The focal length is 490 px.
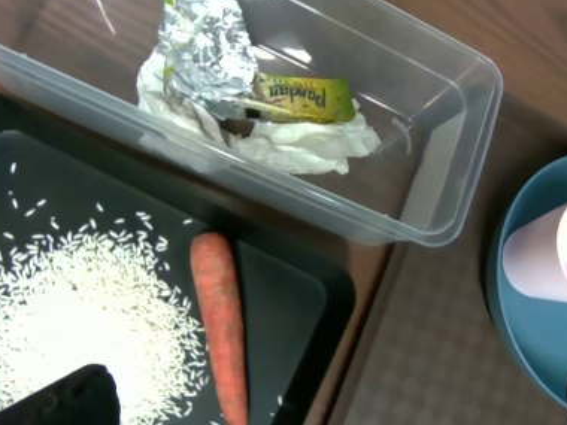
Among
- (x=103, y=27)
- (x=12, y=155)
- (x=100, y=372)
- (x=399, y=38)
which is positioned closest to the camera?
(x=100, y=372)

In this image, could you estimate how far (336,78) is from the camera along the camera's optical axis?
37.1cm

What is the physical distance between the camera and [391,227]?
266 mm

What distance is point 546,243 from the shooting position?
0.30m

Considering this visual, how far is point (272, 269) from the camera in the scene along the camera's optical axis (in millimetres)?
346

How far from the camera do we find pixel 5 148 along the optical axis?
1.109 ft

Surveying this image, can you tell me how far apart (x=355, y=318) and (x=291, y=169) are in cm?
11.7

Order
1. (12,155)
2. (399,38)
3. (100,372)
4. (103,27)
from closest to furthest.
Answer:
(100,372) < (399,38) < (12,155) < (103,27)

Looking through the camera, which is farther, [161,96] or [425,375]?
[425,375]

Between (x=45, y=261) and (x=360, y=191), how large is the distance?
0.714 ft

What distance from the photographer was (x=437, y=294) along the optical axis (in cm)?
35.9

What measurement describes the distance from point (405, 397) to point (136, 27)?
33.2 cm

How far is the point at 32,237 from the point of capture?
329 mm

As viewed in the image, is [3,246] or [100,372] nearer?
[100,372]

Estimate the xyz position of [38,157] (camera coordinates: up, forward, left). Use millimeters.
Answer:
(36, 339, 160)

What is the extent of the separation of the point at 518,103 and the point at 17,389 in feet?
1.41

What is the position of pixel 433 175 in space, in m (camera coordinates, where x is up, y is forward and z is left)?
(0.026, 0.329, -0.105)

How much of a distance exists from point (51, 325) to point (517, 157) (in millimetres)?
371

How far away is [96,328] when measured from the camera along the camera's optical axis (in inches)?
12.68

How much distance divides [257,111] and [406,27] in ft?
0.36

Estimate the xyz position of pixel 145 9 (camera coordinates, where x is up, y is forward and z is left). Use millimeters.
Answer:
(150, 372, 100)

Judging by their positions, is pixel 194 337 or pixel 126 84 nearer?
pixel 194 337

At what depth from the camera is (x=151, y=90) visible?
325mm
